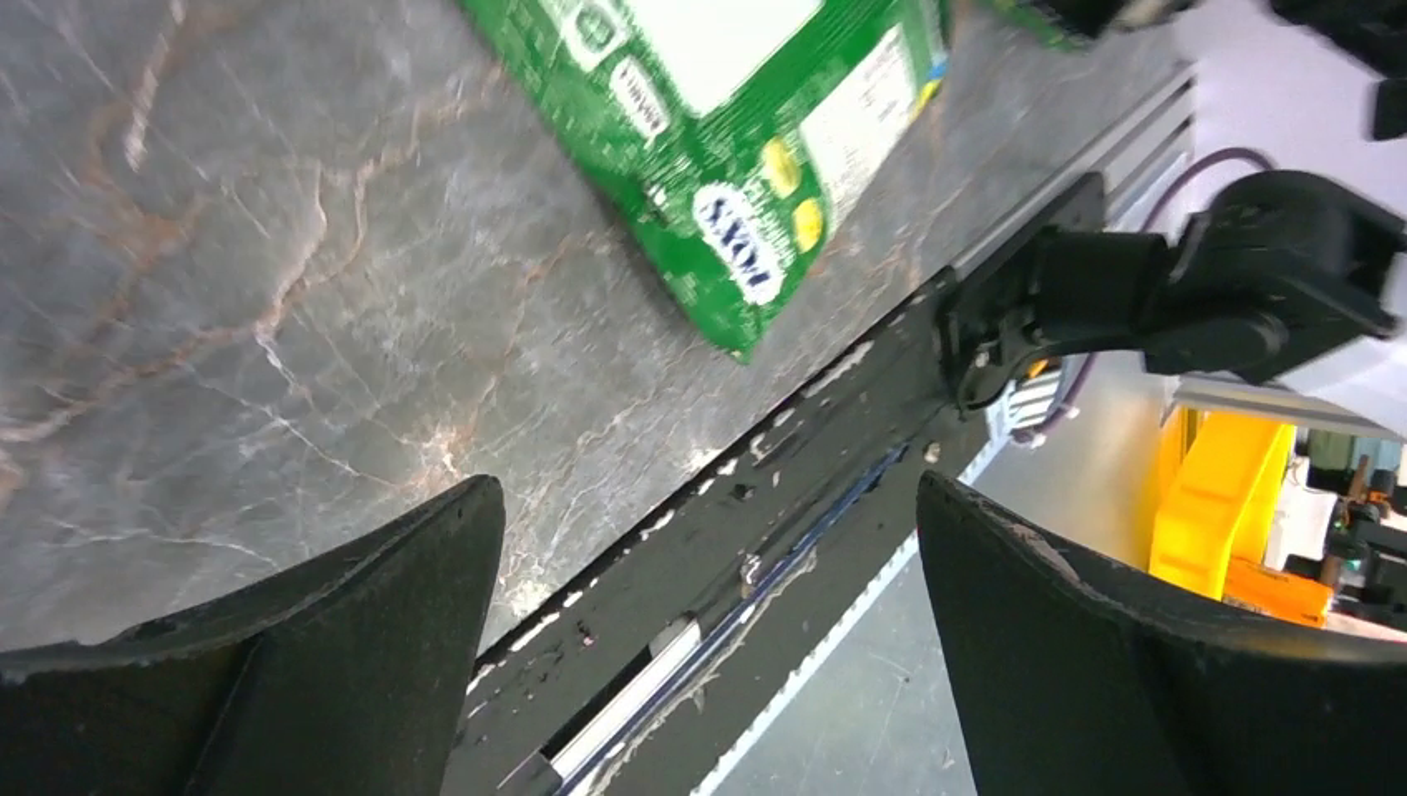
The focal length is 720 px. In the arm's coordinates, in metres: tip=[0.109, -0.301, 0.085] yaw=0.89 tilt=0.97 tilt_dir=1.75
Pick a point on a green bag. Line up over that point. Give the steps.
Green bag: at (730, 106)
Spot straight below the gripper: (517, 427)
Gap right in the picture: about 0.061 m
Gap up in the picture: about 0.091 m
Picture right, in the arm's axes = (cos(yaw), sin(yaw)) = (cos(0.89), sin(0.89)) = (0.629, 0.777)
Picture up, in the arm's axes = (-sin(yaw), cos(yaw)) = (-0.777, 0.629)
Move = gap right * picture right + gap up * picture up = 0.061 * (0.629, 0.777) + 0.091 * (-0.777, 0.629) = (-0.032, 0.105) m
New position = tip + move = (0.109, -0.301) + (-0.032, 0.105) = (0.077, -0.196) m
Length of the move = sqrt((-0.032)^2 + 0.105^2) = 0.110 m
Lined up before moving (within 0.02 m)? 0.110 >= 0.02, so no
